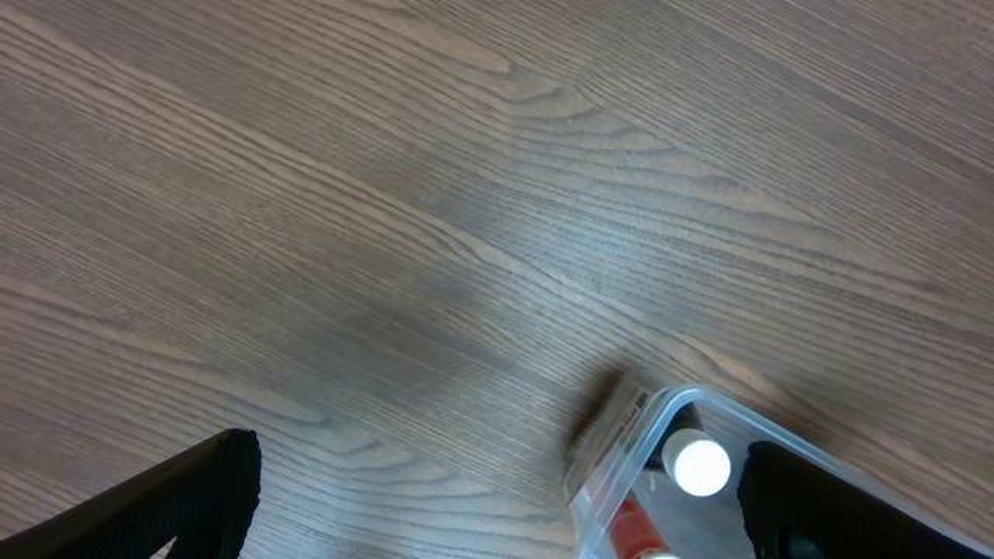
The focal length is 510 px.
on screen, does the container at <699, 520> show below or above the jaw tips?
below
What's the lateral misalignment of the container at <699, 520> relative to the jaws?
right by 0.153m
